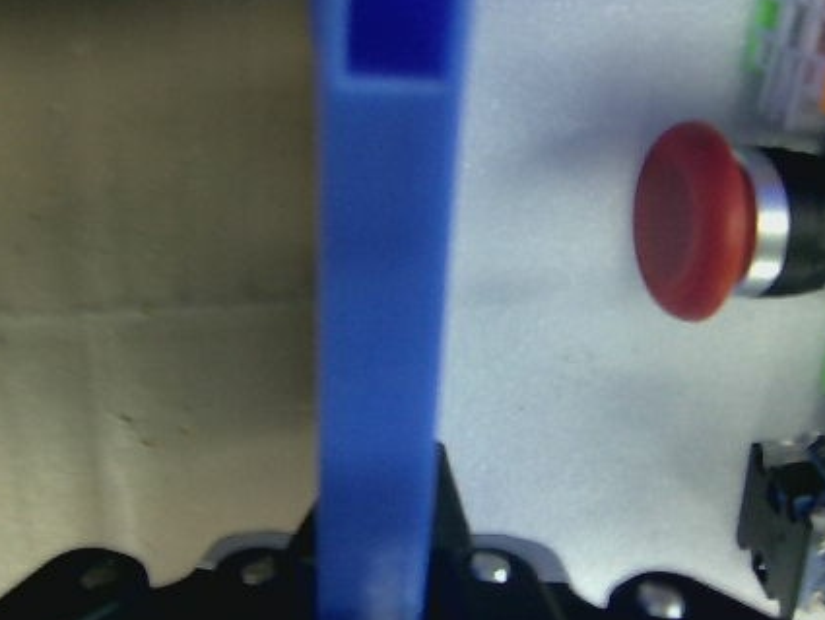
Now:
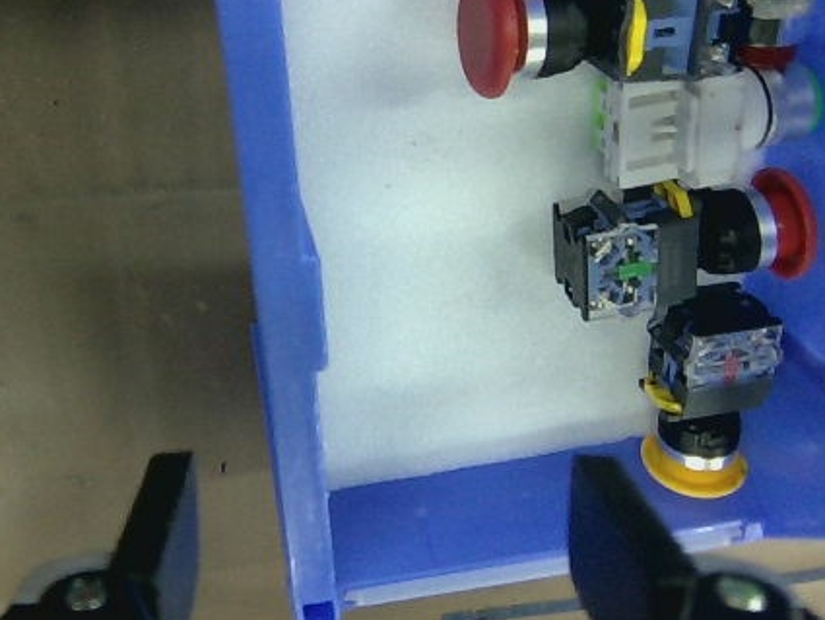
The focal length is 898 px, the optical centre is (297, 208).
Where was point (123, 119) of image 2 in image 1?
[109, 230]
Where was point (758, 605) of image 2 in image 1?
on the gripper
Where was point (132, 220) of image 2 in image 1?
[116, 340]
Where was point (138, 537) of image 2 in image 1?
on the gripper
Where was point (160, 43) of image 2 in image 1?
[155, 148]
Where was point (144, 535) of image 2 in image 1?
on the gripper
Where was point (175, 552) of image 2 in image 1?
on the gripper
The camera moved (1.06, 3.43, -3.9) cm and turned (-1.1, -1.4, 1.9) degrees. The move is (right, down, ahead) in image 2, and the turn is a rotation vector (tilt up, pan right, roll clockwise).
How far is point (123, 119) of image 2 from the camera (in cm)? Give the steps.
Match in image 1: (109, 230)
Lens distortion: small
With the camera's turn undone = (109, 230) rotated by (1.1, 1.4, -1.9) degrees = (132, 219)
Disparity in y = 219 - 119 = 100 px
Pixels from centre = 219 - 208 = 11 px
Depth = (focal length * move down - pixels from centre * move ahead) / disparity = (898 * 3.43 - 11 * (-3.9)) / 100 = (3080.14 - (-42.9)) / 100 = 3123.04 / 100 = 31.2 cm
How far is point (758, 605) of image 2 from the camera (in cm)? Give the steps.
Match in image 1: it moves with the camera, so can't triangulate
Depth by eye ~ 10.2 cm
